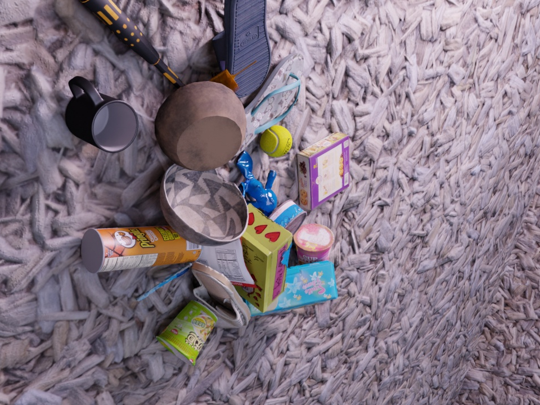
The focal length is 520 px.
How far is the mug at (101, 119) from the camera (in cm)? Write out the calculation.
Endpoints: (68, 85), (138, 126)
Physical span ≈ 12.2 cm
Span in pixels = √((138 − 68)² + (126 − 85)²) = 81 px
Distance from the camera = focal length × physical span / span in pixels = 520 × 12.2 / 81 = 78.3 cm
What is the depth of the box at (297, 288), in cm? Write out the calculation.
Endpoints: (247, 302), (336, 280)
Physical span ≈ 21.8 cm
Span in pixels = √((336 − 247)² + (302 − 280)²) = 92 px
Distance from the camera = focal length × physical span / span in pixels = 520 × 21.8 / 92 = 123.2 cm
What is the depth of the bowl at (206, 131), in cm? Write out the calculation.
Endpoints: (154, 126), (246, 126)
Physical span ≈ 15.8 cm
Span in pixels = 246 − 154 = 92 px
Distance from the camera = focal length × physical span / span in pixels = 520 × 15.8 / 92 = 89.3 cm
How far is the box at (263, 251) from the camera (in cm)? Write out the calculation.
Endpoints: (269, 218), (254, 307)
Physical span ≈ 18.5 cm
Span in pixels = √((269 − 254)² + (307 − 218)²) = 90 px
Distance from the camera = focal length × physical span / span in pixels = 520 × 18.5 / 90 = 106.9 cm
